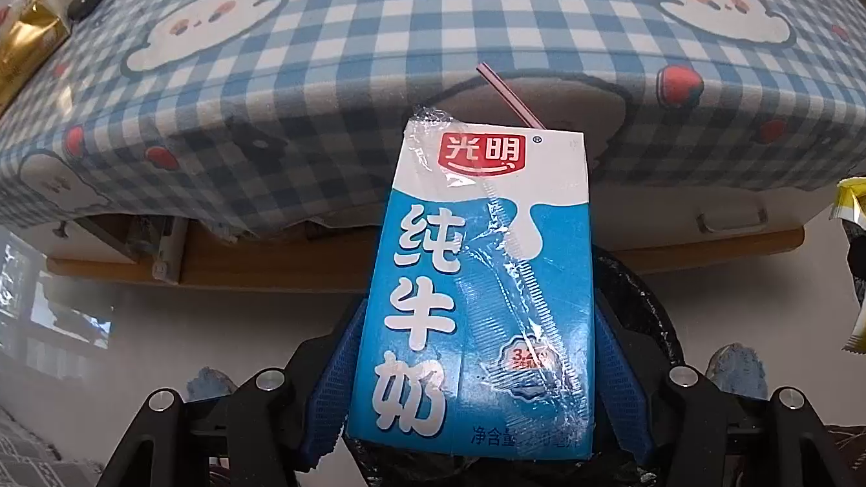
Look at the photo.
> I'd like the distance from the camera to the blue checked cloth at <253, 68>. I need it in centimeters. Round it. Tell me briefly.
Maybe 16 centimetres.
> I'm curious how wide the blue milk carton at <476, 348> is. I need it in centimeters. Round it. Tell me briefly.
It measures about 6 centimetres.
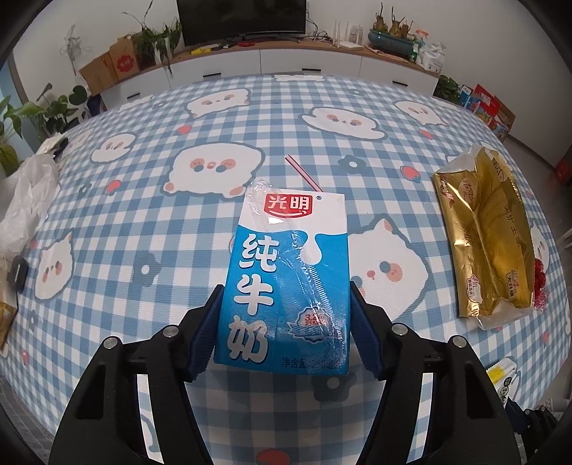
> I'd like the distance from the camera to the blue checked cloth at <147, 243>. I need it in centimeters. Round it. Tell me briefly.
Maybe 17 centimetres.
